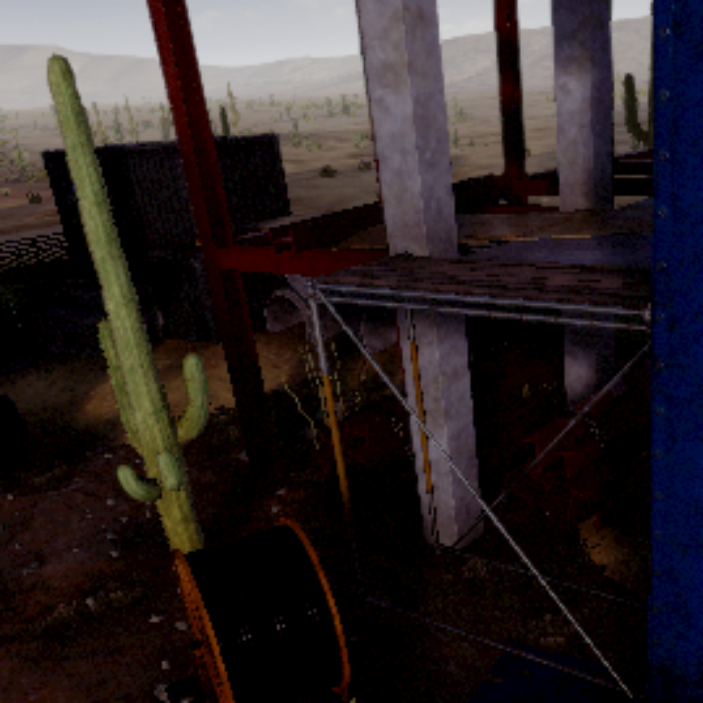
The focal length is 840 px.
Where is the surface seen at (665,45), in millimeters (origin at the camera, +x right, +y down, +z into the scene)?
(2192, -2067, 5990)

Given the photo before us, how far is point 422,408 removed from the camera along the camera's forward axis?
35.4 feet

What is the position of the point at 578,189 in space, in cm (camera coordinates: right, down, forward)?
(352, -241, 1308)

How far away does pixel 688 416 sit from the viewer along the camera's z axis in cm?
646

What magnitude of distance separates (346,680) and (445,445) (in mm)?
4024

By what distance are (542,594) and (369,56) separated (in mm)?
6517

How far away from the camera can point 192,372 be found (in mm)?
11440

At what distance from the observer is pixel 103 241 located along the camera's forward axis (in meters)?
10.6

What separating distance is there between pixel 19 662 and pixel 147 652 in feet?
4.91

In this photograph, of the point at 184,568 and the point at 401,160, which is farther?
the point at 401,160

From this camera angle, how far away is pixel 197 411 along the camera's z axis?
453 inches

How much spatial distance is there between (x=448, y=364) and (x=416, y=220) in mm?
1786

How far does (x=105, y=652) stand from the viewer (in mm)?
10213

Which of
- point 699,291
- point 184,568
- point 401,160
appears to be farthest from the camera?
point 401,160

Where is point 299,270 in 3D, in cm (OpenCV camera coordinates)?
(-63, -101, 1213)

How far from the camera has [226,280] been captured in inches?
537

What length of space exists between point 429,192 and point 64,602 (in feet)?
23.2

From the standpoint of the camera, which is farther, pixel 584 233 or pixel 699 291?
pixel 584 233

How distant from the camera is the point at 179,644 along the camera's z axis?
33.2 feet

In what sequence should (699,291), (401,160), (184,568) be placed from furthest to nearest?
(401,160), (184,568), (699,291)

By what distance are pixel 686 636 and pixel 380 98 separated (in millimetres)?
6763

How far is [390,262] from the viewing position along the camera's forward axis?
987 cm
